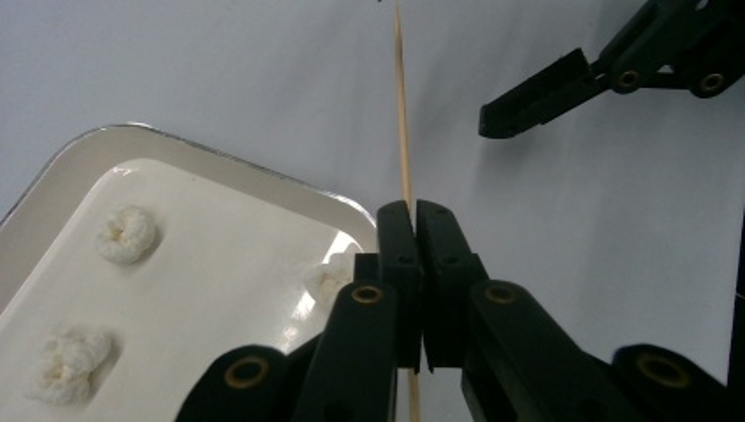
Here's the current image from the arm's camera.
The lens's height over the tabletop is 15.6 centimeters.
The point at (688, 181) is 0.0 centimeters above the tabletop.
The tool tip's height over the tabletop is 4.6 centimeters.
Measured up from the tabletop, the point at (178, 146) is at 1.7 centimeters.
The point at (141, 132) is 1.8 centimeters above the tabletop.
